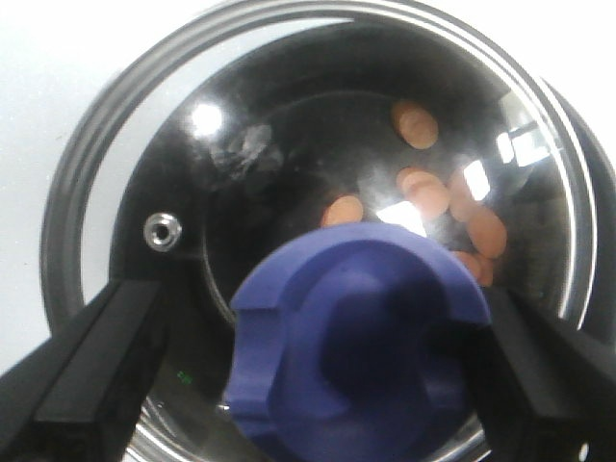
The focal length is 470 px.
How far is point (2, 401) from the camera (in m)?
0.072
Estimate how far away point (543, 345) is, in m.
0.083
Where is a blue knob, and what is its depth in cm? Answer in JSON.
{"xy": [343, 375], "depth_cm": 10.1}
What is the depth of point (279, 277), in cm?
9.2
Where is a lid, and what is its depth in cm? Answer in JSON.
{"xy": [279, 120], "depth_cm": 21.9}
